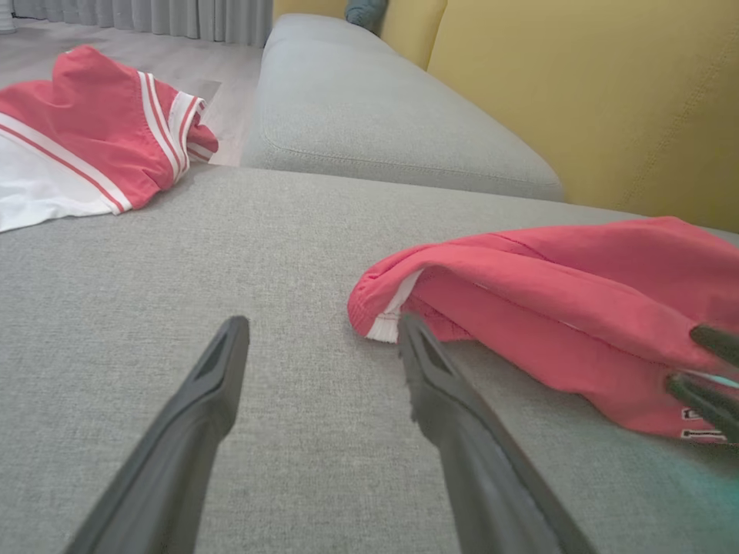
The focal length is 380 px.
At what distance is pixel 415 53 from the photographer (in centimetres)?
160.7

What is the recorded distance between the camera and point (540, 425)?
20.1 cm

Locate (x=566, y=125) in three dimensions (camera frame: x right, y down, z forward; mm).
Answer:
(376, -290, 774)

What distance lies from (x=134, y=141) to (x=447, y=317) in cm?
28.4

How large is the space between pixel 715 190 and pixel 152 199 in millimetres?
823

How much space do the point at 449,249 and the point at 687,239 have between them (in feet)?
0.550

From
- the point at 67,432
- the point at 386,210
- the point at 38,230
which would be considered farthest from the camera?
the point at 386,210

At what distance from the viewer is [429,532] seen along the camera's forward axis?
15.2cm

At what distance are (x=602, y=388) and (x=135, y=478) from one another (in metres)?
0.221

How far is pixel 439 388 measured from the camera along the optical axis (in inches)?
3.22

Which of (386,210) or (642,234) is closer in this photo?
(642,234)

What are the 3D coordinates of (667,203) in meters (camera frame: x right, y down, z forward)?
(0.483, -0.119, 0.664)

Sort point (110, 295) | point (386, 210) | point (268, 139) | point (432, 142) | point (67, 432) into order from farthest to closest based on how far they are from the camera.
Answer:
point (432, 142)
point (268, 139)
point (386, 210)
point (110, 295)
point (67, 432)

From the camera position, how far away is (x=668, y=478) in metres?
0.196

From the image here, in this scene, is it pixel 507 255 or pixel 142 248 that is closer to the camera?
pixel 507 255

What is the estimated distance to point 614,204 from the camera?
2.246 ft

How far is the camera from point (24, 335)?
0.170 meters

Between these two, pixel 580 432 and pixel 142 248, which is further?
pixel 142 248

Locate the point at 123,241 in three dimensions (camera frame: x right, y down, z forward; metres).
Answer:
(-0.171, -0.026, 0.243)

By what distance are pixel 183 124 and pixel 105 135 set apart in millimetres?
84

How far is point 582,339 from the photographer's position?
8.07 inches

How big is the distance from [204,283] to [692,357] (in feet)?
0.898

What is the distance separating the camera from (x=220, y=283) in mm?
228
